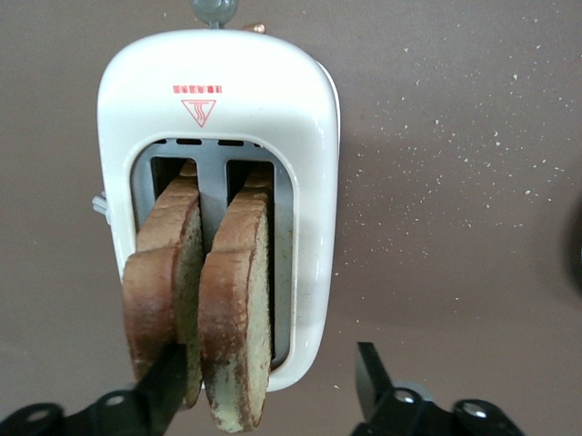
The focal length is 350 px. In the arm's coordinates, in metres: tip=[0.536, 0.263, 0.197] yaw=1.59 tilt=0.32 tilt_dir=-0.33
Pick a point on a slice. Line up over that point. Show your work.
Slice: pixel (233, 312)
Spot straight below the gripper: (284, 301)
Error right in the picture ≈ -0.009 m
Error up in the picture ≈ 0.038 m (measured in the arm's xy plane; from this camera angle, the point appears below the landing spot)
Picture right, in the arm's axes = (cos(yaw), sin(yaw)) = (cos(1.59), sin(1.59)) = (-0.019, 1.000)
Picture up, in the arm's axes = (-sin(yaw), cos(yaw)) = (-1.000, -0.019)
Move = error right · picture right + error up · picture up = -0.009 · (-0.019, 1.000) + 0.038 · (-1.000, -0.019) = (-0.038, -0.010) m
Target = tip + move = (0.536, 0.263) + (-0.038, -0.010) = (0.498, 0.253) m
Distance to move = √((-0.038)² + (-0.010)²) = 0.039 m
Lined up already (within 0.02 m)? 0.039 ≥ 0.02, so no
